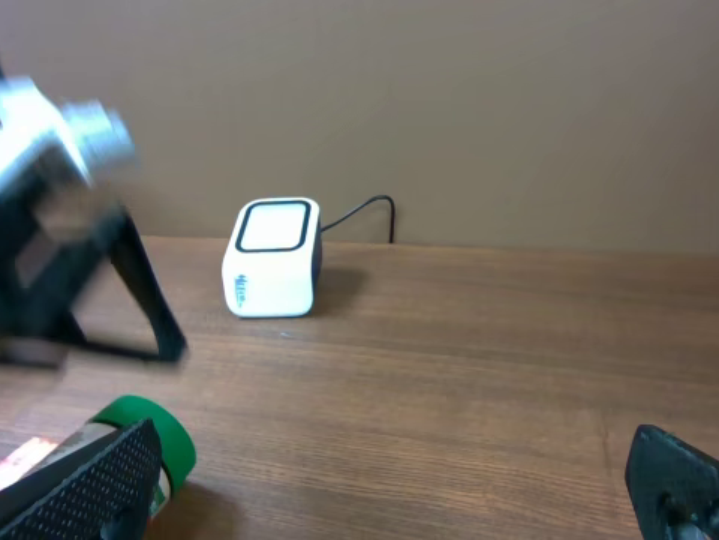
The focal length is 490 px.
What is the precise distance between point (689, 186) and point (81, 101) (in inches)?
30.47

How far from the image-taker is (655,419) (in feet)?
1.088

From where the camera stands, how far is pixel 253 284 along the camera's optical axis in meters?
0.485

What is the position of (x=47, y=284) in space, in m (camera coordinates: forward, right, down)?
(0.188, -0.115, 0.005)

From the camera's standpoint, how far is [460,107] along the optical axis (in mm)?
552

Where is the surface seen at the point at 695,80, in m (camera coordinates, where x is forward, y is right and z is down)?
(0.479, 0.352, -0.198)

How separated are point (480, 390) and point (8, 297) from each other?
30.5 centimetres

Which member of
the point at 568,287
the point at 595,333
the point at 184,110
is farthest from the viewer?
the point at 184,110

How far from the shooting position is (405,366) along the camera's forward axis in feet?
1.350

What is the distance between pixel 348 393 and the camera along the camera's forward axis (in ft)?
1.273

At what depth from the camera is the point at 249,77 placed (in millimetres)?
599

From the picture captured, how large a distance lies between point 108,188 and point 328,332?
458 millimetres

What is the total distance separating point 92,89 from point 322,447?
0.583m

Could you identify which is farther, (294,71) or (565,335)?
(294,71)

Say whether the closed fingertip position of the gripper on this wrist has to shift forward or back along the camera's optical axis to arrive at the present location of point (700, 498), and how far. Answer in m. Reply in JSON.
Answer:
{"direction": "back", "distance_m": 0.025}

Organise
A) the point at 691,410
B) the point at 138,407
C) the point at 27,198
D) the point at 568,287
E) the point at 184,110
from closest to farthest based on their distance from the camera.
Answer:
the point at 27,198 → the point at 138,407 → the point at 691,410 → the point at 568,287 → the point at 184,110

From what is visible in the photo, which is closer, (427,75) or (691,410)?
(691,410)

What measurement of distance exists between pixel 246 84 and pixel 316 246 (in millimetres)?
240

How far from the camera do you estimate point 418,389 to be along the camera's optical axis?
1.260 feet

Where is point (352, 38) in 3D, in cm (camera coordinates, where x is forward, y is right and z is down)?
(54.8, -0.7, -26.1)

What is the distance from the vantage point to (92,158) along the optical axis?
24.7 centimetres

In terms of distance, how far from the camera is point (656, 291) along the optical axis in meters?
0.487

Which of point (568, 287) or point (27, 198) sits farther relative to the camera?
point (568, 287)

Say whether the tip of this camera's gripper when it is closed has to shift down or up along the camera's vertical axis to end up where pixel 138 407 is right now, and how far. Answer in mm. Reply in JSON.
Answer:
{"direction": "down", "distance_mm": 45}

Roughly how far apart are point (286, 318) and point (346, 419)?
0.163 metres

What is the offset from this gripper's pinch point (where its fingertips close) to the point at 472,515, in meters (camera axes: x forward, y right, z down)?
(0.186, 0.060, 0.109)

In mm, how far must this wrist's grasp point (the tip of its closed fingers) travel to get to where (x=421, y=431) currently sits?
265
